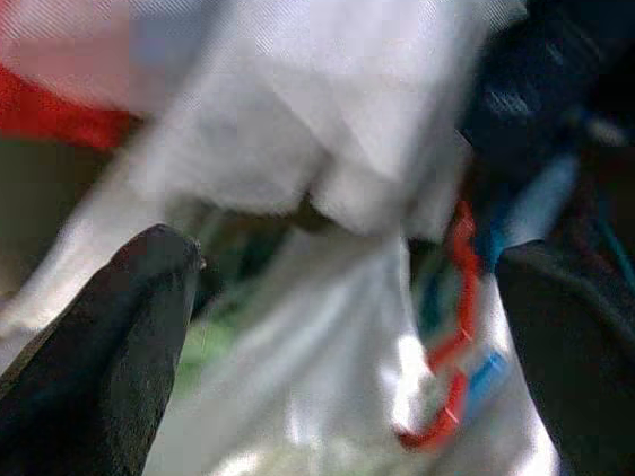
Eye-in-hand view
- For this image, determine the depth of the white garment located at x=322, y=112. Measure in centimetres. No need to be exact. Don't use digits.
- sixteen centimetres
- Which is farther from the spot the photo was taken from, point x=417, y=430 or point x=540, y=373?
- point x=417, y=430
- Checking: how far is point x=625, y=433 from my camera right now (centimetres)? No need to be exact. Don't use digits.
- seven centimetres
- Is point x=175, y=324 further back in the scene than point x=362, y=354?
- no
- What is the depth value of point x=50, y=408 (centimetres)? No need to be exact. Don't use digits.
- five centimetres
